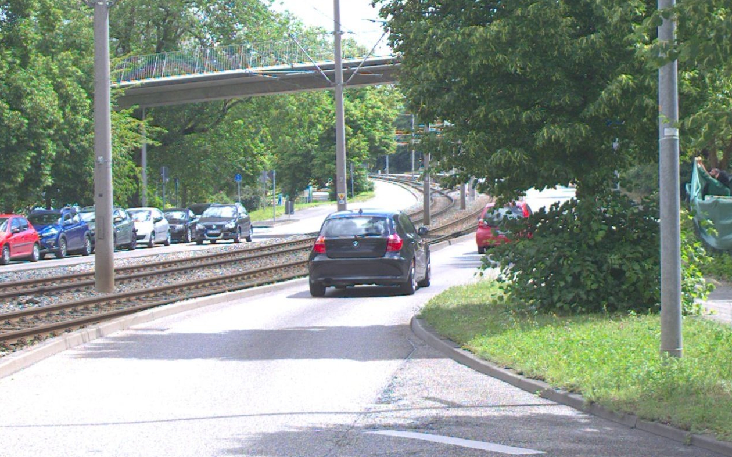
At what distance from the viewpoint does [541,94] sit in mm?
21948

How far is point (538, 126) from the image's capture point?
2177cm

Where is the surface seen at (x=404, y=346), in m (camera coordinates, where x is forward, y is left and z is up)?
(21.55, -0.41, -1.27)

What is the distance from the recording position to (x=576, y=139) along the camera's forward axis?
21449mm

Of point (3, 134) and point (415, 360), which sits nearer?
point (415, 360)

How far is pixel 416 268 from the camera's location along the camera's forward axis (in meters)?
31.6

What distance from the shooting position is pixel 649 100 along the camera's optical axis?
69.7ft

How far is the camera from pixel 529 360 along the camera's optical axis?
17490 millimetres

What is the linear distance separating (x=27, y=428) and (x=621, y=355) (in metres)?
5.45

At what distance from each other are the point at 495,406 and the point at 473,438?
236cm

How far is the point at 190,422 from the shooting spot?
13.8 m

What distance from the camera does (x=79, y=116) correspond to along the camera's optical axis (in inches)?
2719

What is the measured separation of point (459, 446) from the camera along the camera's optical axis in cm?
1253

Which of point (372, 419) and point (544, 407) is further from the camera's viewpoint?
point (544, 407)

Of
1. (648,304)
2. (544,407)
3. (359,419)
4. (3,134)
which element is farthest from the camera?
(3,134)

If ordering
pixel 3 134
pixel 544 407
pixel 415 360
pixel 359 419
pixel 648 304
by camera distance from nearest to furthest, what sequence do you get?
pixel 359 419 < pixel 544 407 < pixel 415 360 < pixel 648 304 < pixel 3 134

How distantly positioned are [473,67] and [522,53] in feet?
2.35

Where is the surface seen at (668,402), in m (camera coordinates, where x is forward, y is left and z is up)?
(14.20, -2.16, -1.23)

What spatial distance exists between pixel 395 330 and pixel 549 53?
14.3ft

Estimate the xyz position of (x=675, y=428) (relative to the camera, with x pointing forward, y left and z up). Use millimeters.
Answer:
(13313, -2067, -1325)

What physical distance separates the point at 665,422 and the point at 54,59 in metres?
55.4

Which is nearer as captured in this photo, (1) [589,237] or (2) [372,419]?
(2) [372,419]

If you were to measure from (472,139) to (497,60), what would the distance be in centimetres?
133
